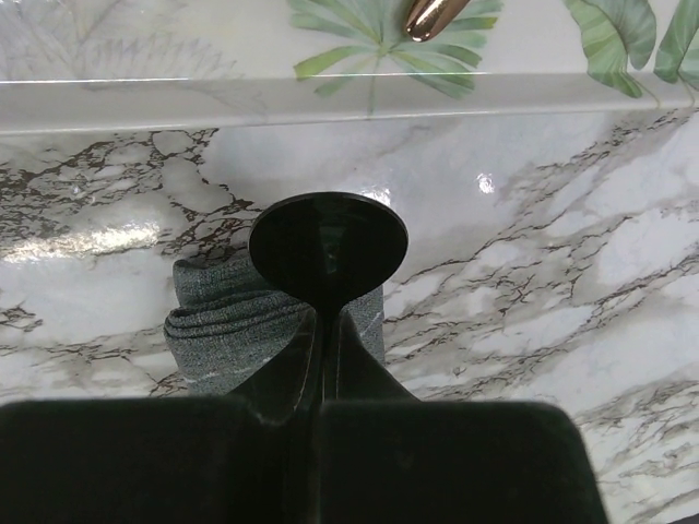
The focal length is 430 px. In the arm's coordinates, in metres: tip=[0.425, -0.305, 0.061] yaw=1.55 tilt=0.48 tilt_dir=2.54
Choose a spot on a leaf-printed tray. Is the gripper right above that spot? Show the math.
Leaf-printed tray: pixel (89, 64)
Going straight down, the gripper lands at: (312, 270)
Offset right in the picture ≈ -0.064 m
Offset up in the picture ≈ 0.082 m
Picture right, in the arm's axes = (cos(yaw), sin(yaw)) = (cos(1.55), sin(1.55)) = (0.021, 1.000)
Picture up, in the arm's axes = (-sin(yaw), cos(yaw)) = (-1.000, 0.021)
Move = offset right × picture right + offset up × picture up = -0.064 × (0.021, 1.000) + 0.082 × (-1.000, 0.021) = (-0.083, -0.062) m
Goal = tip + move = (0.425, -0.305) + (-0.083, -0.062) = (0.342, -0.367) m
Distance to move = √((-0.083)² + (-0.062)²) = 0.104 m
Lined up (within 0.02 m)? 0.104 ≥ 0.02, so no
